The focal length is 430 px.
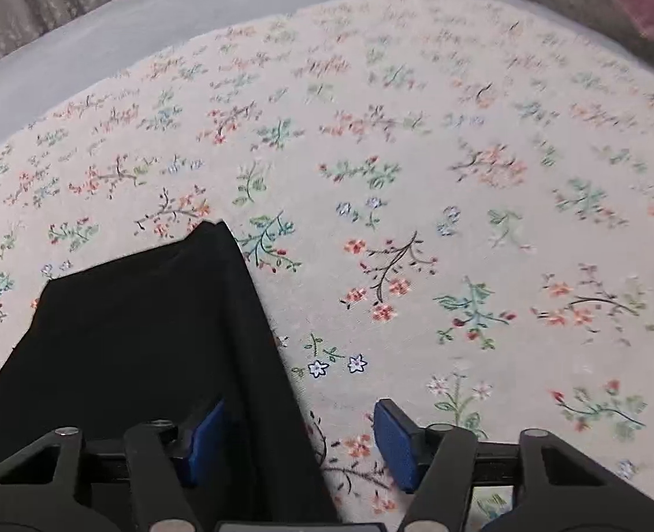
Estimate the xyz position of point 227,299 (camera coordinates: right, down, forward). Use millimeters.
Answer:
(-47, 16, 199)

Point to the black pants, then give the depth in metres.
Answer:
(141, 350), 0.189 metres

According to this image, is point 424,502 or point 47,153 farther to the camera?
point 47,153

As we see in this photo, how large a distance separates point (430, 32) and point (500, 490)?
45.3 centimetres

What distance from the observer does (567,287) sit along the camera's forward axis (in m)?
0.198

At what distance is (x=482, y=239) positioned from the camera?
0.222 metres

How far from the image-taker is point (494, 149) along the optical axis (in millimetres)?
270

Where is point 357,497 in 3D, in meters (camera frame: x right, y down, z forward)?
(0.013, 0.090, 0.150)

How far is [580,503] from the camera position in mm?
56

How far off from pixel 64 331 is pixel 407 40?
1.358ft

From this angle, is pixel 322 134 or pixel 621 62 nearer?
pixel 322 134

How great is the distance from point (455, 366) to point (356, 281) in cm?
6.5

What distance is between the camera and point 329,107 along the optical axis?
12.58 inches

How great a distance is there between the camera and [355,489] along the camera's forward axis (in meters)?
0.152

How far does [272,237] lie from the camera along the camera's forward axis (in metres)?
0.239

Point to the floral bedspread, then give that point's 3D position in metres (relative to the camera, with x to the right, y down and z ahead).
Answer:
(488, 200), at (0.096, -0.040, 0.240)

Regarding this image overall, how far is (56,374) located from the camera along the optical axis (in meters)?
0.184

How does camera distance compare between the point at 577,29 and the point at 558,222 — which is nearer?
the point at 558,222

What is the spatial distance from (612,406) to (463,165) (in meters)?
0.170
